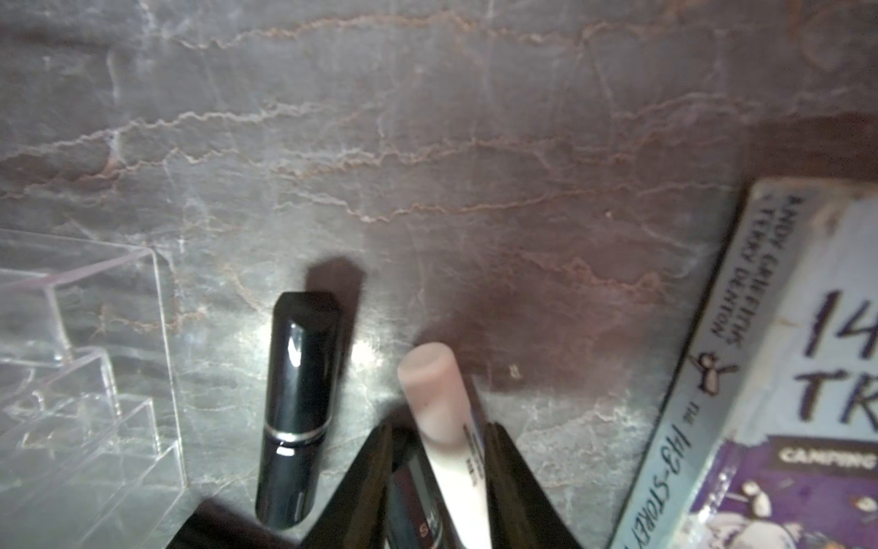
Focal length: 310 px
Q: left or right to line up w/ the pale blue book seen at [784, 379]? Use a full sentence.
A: To bring the tool in line with the pale blue book seen at [784, 379], nudge it right.
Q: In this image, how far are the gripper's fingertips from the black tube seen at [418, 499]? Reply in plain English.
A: Straight-line range from the fingertips to the black tube seen at [418, 499]: 0.025 meters.
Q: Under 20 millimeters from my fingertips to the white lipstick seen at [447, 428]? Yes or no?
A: yes
